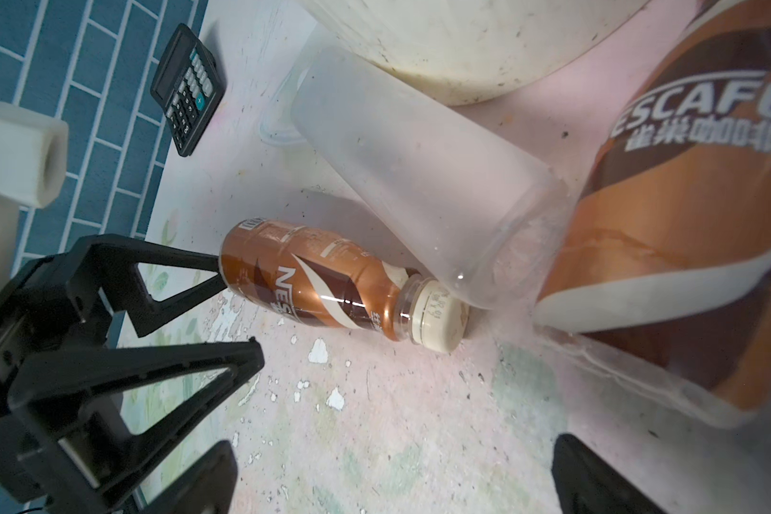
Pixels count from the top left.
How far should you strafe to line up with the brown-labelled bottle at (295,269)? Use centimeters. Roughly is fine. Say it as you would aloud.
left: five centimetres

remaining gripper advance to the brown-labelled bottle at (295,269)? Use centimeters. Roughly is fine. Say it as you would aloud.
nine centimetres

